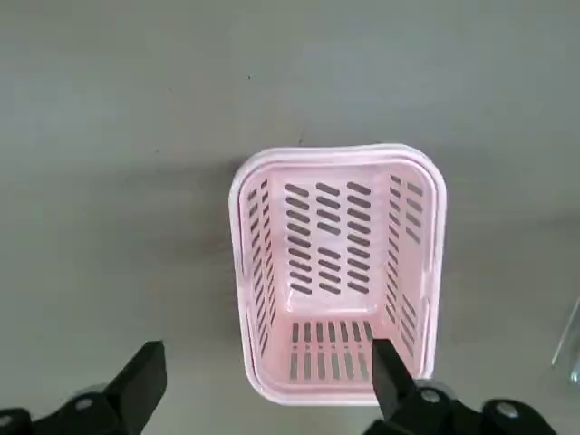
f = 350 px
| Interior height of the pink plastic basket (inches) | 5.9 |
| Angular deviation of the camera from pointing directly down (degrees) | 15 |
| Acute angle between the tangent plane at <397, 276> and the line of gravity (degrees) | 4 |
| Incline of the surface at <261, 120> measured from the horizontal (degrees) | 0 |
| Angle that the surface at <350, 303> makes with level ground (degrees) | 1 |
